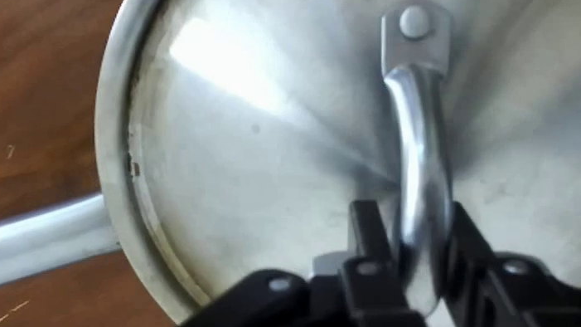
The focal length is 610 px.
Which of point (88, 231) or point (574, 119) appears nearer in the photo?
point (574, 119)

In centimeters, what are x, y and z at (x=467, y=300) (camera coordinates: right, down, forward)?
(4.1, 3.2, 14.0)

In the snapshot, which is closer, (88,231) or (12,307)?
(88,231)

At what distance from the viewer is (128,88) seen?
19.0cm

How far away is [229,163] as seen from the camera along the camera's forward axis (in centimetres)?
19.1

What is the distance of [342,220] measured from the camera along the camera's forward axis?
0.613 feet

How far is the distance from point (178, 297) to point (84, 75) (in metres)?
0.138

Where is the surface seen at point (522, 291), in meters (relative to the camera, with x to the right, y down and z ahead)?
(0.045, 0.025, 0.118)

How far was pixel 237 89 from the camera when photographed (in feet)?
0.604

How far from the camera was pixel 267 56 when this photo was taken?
0.590 ft

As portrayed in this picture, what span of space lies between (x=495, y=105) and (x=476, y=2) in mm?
30

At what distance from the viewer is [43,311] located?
343mm

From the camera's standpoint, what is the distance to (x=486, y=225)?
7.18 inches

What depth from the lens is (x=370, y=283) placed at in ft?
0.398

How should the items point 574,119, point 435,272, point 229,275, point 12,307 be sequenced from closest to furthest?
1. point 435,272
2. point 574,119
3. point 229,275
4. point 12,307

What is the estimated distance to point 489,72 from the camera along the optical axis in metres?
0.173

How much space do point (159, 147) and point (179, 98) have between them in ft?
0.057

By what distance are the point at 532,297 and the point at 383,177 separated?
0.233 feet

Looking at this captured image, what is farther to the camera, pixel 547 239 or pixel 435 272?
pixel 547 239

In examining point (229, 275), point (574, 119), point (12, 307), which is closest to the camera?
point (574, 119)

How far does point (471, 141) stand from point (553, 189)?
0.097ft

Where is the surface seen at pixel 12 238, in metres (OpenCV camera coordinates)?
(-0.097, 0.026, 0.214)
